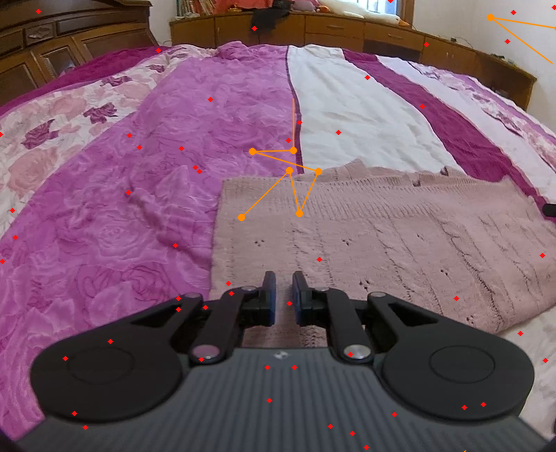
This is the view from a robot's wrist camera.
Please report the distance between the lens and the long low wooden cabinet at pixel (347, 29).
Looks like 1798mm.
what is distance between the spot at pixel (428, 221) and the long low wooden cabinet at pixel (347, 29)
My estimate is 2291mm.
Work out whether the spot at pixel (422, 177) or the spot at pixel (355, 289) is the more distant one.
Probably the spot at pixel (422, 177).
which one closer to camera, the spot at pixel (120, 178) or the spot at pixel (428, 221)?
The nearer one is the spot at pixel (428, 221).
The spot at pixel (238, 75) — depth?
It's about 700mm away.
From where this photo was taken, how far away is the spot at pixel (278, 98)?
Depth: 525mm.
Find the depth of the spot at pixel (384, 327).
Around 72mm.
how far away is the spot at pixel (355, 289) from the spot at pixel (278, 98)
I'd say 469mm.
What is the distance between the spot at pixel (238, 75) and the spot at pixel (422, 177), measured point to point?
approx 625mm
